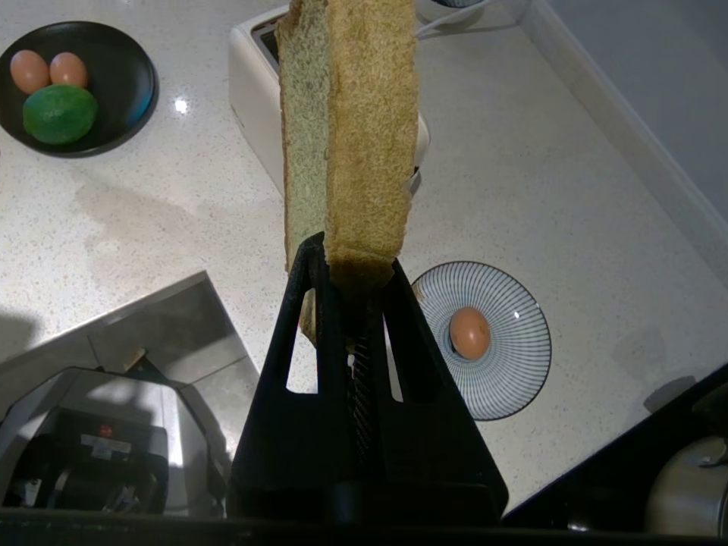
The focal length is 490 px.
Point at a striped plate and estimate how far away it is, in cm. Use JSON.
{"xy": [501, 380], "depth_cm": 56.0}
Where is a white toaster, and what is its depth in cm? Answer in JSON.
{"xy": [255, 88], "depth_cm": 50.1}
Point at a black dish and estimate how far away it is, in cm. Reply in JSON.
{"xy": [123, 82], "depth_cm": 63.7}
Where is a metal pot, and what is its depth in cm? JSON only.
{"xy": [713, 499], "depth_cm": 43.8}
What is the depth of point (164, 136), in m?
0.63
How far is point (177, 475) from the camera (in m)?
1.06
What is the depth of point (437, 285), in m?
0.58
